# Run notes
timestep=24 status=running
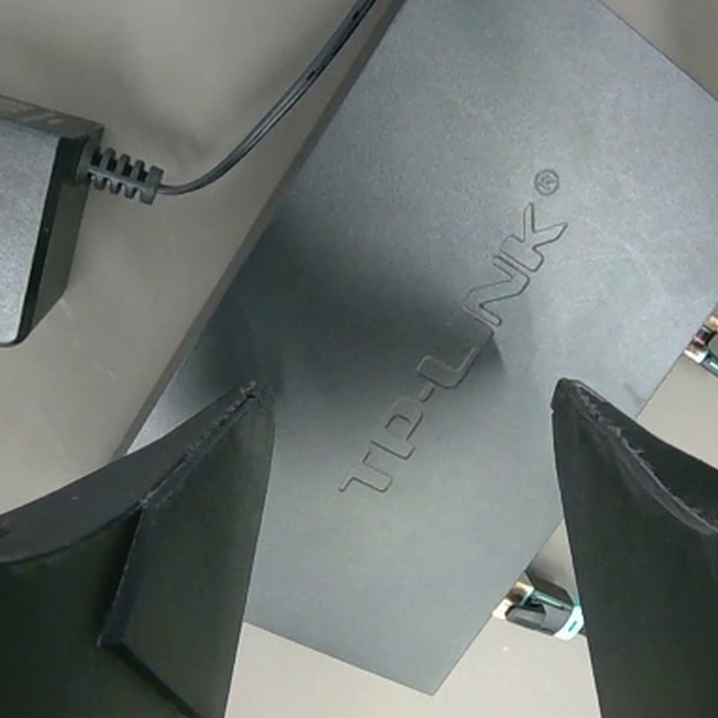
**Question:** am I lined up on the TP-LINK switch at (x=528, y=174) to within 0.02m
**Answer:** no

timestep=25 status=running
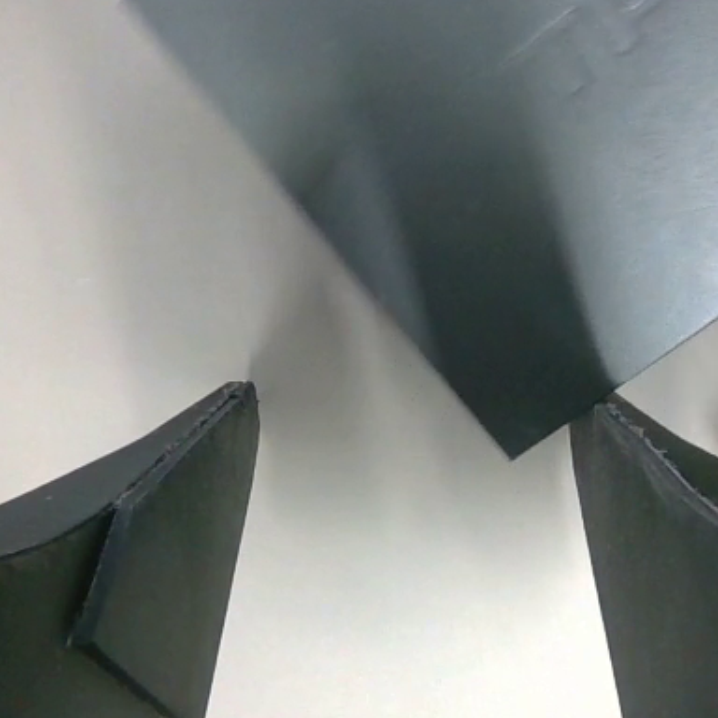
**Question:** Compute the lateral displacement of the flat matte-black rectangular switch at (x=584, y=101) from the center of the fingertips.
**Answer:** 0.027m right, more or less.

